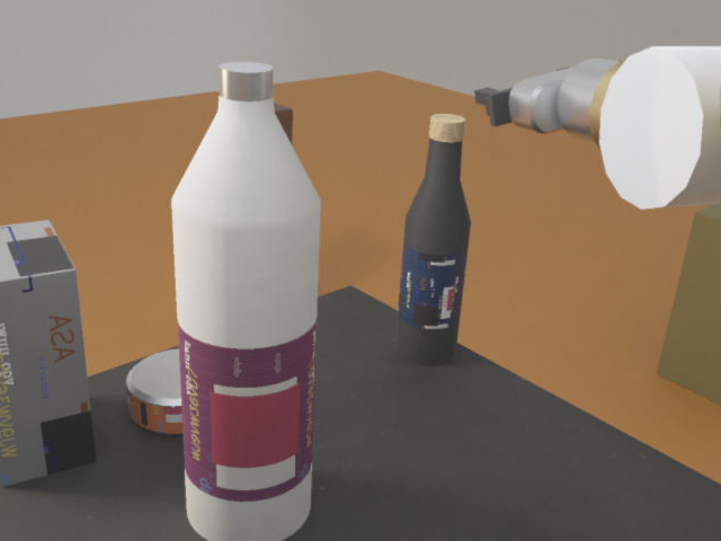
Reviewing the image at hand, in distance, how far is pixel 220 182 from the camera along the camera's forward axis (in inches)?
17.82

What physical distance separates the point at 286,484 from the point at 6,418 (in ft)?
0.670

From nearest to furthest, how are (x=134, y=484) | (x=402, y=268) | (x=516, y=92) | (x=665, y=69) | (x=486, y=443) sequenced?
(x=665, y=69), (x=516, y=92), (x=134, y=484), (x=486, y=443), (x=402, y=268)

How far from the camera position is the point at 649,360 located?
267.5 centimetres

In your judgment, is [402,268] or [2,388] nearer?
[2,388]

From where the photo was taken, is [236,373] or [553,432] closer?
[236,373]

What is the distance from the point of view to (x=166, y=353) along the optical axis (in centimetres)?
70.2

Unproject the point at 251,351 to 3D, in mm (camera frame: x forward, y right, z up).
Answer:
(484, -64, -48)

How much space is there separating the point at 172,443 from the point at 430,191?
0.302 metres

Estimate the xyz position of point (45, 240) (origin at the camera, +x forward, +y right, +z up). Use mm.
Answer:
(592, -227, 22)

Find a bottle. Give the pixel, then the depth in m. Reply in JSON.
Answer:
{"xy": [435, 253], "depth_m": 0.722}

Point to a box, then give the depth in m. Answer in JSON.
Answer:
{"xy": [27, 348], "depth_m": 0.559}

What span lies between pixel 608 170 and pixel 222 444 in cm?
28.8

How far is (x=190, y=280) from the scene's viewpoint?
0.475m

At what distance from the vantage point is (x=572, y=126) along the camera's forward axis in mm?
532

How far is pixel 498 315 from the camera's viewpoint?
9.552 feet

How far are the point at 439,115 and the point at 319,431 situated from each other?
0.946 feet

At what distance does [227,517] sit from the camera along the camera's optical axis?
0.538 metres

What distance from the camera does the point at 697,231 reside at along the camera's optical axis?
2.364 metres
